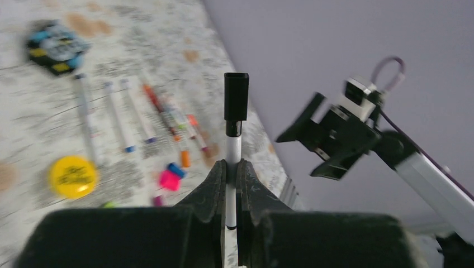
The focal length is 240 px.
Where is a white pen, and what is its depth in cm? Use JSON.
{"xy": [114, 97], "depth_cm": 36.3}
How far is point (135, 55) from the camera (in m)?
0.436
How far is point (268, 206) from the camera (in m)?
0.078
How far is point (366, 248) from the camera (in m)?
0.031
